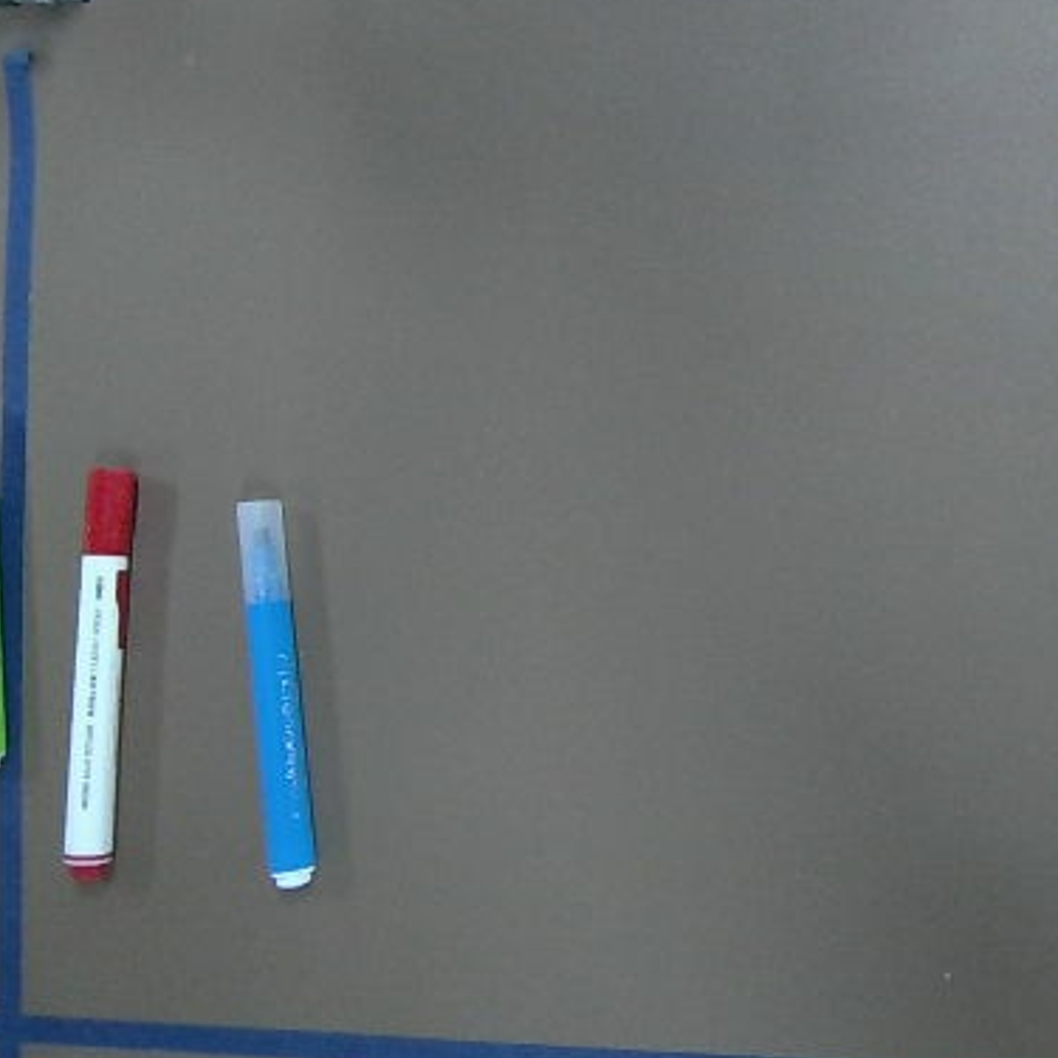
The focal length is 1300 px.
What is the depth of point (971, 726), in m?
0.428
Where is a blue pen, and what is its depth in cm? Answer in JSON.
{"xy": [260, 517], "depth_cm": 45.3}
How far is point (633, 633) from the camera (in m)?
0.443
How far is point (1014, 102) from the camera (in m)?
0.432
